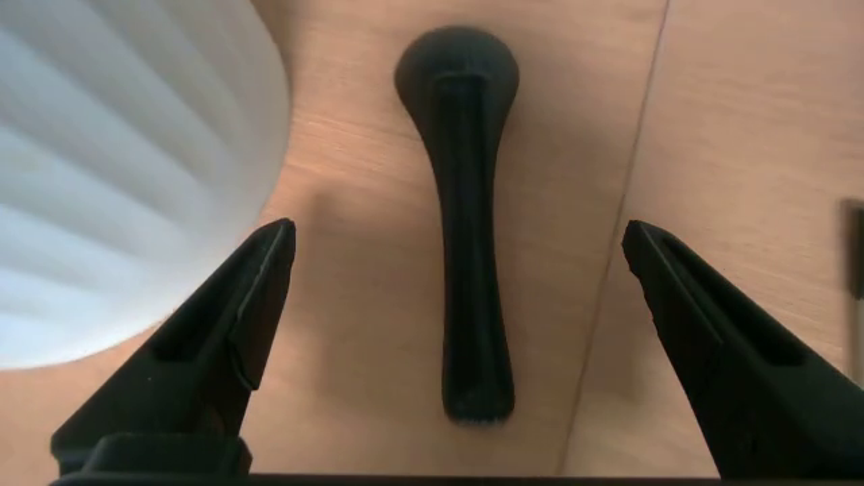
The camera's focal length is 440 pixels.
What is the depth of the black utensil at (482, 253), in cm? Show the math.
Real size ≈ 14.2 cm
Opposite edges: (449, 27), (507, 416)
Apparent size = sqrt((507 - 449)^2 + (416 - 27)^2) = 393 px
Distance = focal length * real size / apparent size = 440 * 14.2 / 393 = 15.9 cm
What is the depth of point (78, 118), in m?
0.112
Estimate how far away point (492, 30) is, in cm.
18.4
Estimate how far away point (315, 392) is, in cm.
14.5
